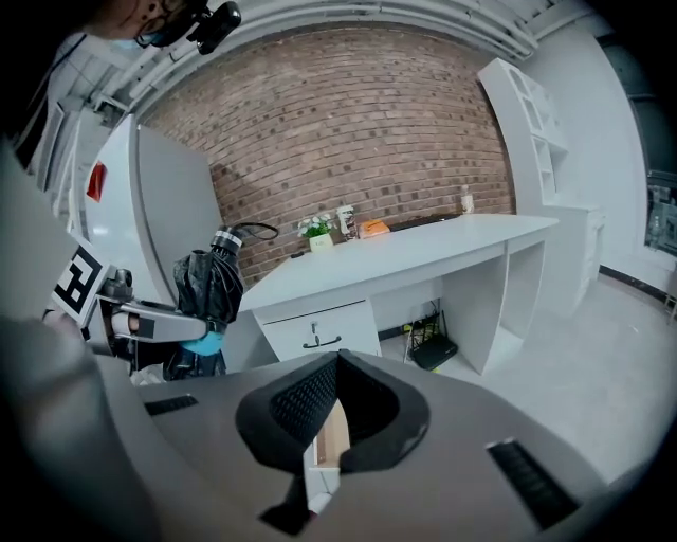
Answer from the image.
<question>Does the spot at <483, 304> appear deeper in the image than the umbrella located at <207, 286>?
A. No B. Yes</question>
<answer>B</answer>
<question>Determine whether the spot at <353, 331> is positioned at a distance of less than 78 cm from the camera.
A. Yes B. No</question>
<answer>A</answer>
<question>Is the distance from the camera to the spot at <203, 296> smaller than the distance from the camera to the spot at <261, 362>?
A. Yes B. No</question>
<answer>A</answer>
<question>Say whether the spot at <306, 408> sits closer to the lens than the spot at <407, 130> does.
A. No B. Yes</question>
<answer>B</answer>
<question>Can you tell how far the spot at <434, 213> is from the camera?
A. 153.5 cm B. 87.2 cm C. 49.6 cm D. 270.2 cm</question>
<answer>B</answer>
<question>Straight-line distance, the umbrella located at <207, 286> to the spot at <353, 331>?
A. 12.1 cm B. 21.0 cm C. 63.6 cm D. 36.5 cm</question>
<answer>D</answer>
